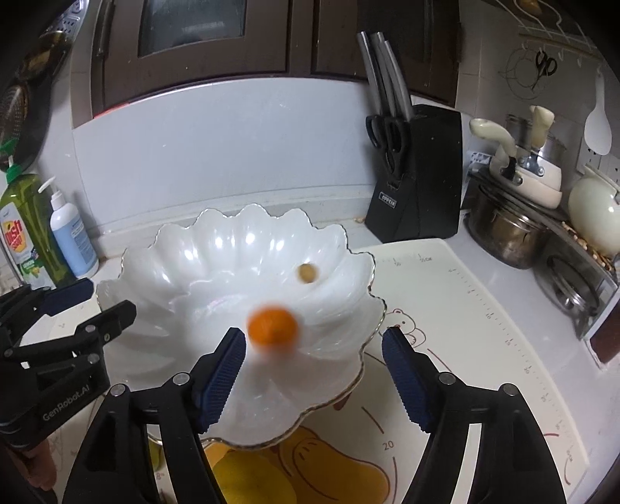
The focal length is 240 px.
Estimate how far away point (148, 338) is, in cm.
19.9
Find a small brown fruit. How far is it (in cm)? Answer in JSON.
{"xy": [307, 272], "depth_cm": 27.7}
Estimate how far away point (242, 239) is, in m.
0.299
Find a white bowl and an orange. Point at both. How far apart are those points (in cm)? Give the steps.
White bowl: at (163, 248), depth ≈ 26.1 cm
Orange: at (272, 325), depth ≈ 24.0 cm
Difference in the image plane ≈ 17.0 cm
Depth difference = 26.1 − 24.0 = 2.1 cm
Straight-line distance = √(difference in the image plane² + depth difference²) = √(17.0² + 2.1²) = 17.1 cm
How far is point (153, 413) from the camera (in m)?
0.057
